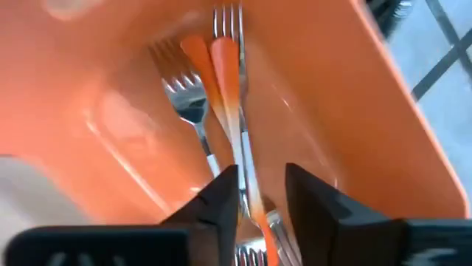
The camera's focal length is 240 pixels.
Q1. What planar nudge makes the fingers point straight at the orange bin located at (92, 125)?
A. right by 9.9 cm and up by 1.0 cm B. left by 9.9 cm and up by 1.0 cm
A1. B

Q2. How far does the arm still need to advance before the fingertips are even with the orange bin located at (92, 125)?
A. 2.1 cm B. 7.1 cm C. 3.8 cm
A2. C

